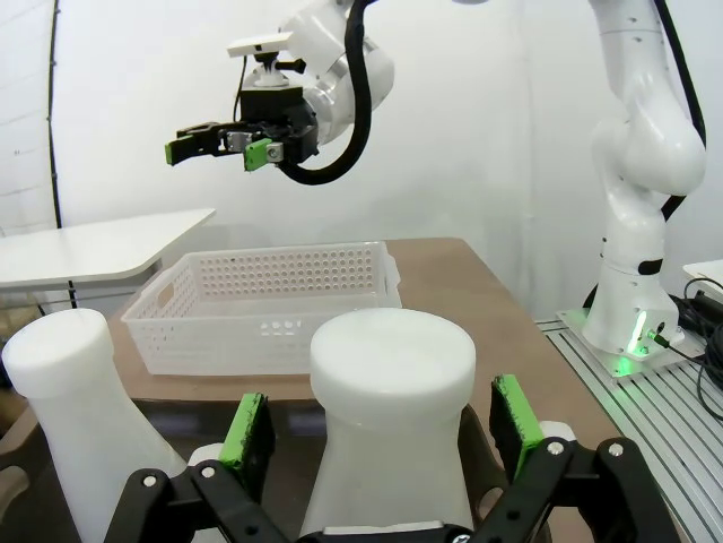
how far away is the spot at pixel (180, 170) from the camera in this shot About 1.30 meters.
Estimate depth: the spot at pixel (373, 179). About 1.30 meters.
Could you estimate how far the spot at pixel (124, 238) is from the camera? About 1.03 meters.
